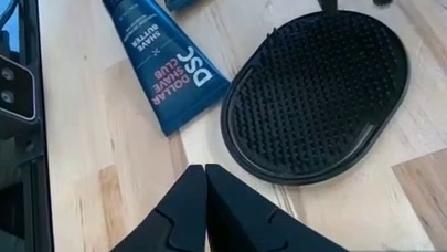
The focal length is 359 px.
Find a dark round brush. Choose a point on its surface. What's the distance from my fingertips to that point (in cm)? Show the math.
Where the fingertips would meet: at (209, 175), depth ~ 10.9 cm
Dark round brush: at (317, 96), depth ~ 17.3 cm
Ahead = object depth - fingertip depth = 17.3 - 10.9 = 6.4 cm
Right of the fingertips ~ 5.9 cm
Down from the fingertips ~ -2.7 cm
Distance = sqrt(ahead**2 + right**2 + down**2) = sqrt(6.4**2 + 5.9**2 + (-2.7)**2) = 9.1 cm
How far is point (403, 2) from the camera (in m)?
0.17
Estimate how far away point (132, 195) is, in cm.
20.0
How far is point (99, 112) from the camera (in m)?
0.23
